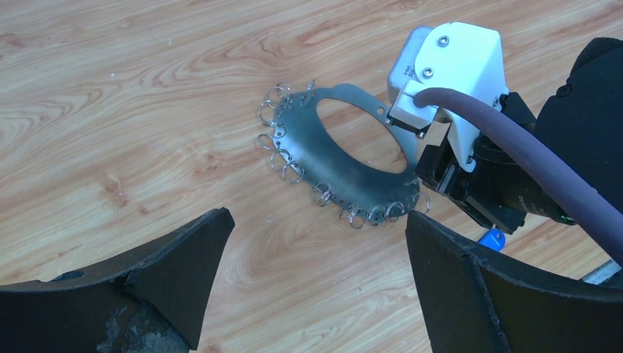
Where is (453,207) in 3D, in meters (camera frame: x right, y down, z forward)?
(0.143, 0.030, 0.332)

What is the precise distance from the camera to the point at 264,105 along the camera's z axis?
0.324 m

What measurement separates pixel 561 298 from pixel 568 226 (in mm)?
371

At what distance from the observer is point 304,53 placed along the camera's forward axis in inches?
13.39

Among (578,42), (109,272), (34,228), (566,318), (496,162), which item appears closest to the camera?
(566,318)

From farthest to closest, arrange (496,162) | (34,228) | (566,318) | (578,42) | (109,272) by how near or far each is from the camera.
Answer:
(578,42), (34,228), (496,162), (109,272), (566,318)

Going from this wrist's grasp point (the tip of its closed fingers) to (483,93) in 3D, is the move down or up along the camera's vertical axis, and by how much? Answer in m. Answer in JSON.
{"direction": "up", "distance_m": 0.063}

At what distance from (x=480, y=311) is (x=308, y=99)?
0.279 meters

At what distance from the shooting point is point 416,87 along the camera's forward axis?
15.9 centimetres

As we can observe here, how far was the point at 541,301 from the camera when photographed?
0.061m

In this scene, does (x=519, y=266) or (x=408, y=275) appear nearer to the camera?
(x=519, y=266)

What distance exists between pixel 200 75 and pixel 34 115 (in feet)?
0.512

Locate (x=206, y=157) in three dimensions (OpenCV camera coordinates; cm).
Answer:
(-10.8, -2.2, 30.8)

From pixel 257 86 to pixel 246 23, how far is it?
0.240 ft

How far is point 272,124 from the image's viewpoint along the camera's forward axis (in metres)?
0.320

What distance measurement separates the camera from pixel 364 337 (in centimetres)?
29.8

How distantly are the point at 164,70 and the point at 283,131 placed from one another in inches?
5.29

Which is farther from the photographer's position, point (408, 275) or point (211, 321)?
point (408, 275)

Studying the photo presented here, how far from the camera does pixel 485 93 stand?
0.170 m

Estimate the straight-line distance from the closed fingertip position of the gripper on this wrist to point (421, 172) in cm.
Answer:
9.5

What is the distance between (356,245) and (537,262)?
0.198m

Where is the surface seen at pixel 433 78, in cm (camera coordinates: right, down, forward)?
(5.9, -5.1, 16.0)

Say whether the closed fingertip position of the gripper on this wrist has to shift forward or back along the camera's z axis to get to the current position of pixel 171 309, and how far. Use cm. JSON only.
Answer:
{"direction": "back", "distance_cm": 5.5}

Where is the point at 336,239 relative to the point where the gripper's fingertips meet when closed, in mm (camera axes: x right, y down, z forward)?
(20, 41, 161)

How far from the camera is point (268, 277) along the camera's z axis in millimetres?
296

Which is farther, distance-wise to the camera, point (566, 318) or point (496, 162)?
point (496, 162)

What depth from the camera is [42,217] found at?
0.280m
